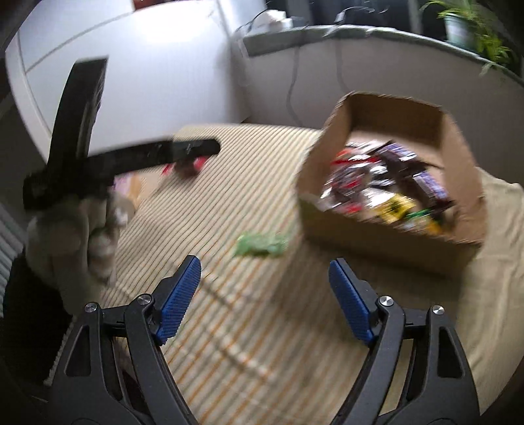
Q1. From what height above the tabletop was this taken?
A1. 16.6 cm

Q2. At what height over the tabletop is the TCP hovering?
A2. 4.9 cm

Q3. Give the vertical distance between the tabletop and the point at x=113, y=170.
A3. 13.0 cm

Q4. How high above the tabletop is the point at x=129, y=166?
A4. 12.5 cm

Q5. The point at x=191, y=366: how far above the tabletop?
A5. 0.0 cm

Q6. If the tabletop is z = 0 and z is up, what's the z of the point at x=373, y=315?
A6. 8.3 cm

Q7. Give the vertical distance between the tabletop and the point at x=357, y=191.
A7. 3.3 cm

